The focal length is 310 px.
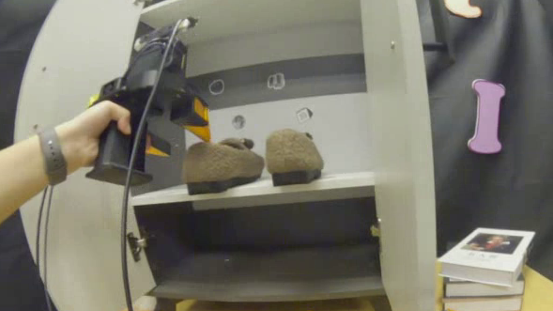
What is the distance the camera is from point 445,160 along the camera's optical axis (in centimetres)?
85.7

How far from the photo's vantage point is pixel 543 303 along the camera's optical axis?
35.0 centimetres

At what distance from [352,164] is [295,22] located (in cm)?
46.1

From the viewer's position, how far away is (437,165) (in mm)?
866

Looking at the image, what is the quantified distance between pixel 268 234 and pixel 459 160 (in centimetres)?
66.1

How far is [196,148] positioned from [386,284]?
0.368 m

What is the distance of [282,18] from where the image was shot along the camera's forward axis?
2.318ft

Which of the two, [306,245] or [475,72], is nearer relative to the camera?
[306,245]

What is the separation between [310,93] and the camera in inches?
29.33

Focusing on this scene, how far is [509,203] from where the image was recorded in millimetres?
786

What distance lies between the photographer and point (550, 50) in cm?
70.2

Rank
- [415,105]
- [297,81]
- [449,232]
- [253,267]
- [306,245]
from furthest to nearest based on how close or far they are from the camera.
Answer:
[449,232], [297,81], [306,245], [253,267], [415,105]

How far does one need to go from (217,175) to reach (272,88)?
0.395 metres

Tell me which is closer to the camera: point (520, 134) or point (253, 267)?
point (253, 267)

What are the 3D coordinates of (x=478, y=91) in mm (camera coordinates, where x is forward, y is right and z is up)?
(820, 645, 273)

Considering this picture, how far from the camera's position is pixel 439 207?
867 mm

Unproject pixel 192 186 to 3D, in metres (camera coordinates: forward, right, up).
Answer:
(0.455, -0.134, -0.049)
